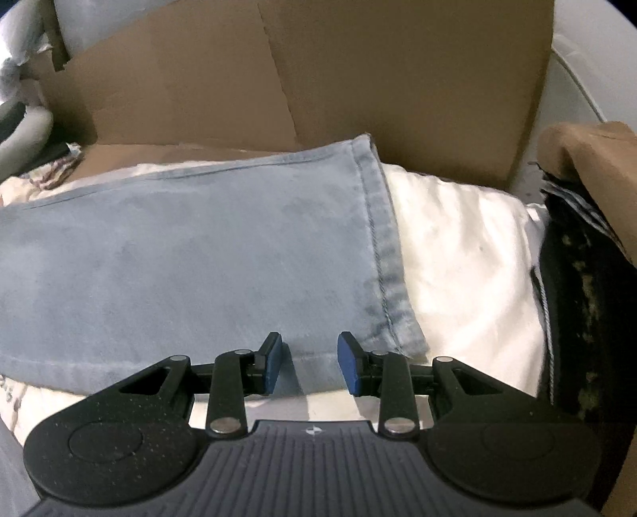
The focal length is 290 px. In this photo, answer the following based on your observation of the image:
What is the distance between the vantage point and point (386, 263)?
0.176m

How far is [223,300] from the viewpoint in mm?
174

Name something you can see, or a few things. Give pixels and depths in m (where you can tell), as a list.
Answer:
- brown cardboard box (358, 80): 0.211 m
- dark garment (577, 318)

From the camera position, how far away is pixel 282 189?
229 mm

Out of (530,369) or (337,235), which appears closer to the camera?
(530,369)

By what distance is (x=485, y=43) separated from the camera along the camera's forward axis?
0.135 m

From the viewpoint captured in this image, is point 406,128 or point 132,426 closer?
point 132,426

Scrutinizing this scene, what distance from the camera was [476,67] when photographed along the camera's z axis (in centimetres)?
15.5

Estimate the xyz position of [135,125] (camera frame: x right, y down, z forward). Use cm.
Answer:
(-29.4, -23.1, 39.2)

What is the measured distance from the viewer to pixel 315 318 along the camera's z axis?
0.532ft

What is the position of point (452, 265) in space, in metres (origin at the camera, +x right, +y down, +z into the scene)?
(0.090, 0.001, 0.174)

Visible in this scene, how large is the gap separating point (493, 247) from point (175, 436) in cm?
21.0

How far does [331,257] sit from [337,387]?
0.265 ft

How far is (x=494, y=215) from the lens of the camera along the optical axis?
7.81 inches

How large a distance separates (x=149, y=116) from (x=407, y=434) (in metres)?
0.486

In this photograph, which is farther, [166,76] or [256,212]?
[166,76]

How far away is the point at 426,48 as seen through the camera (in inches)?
6.39

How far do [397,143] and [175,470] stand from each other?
0.895 ft
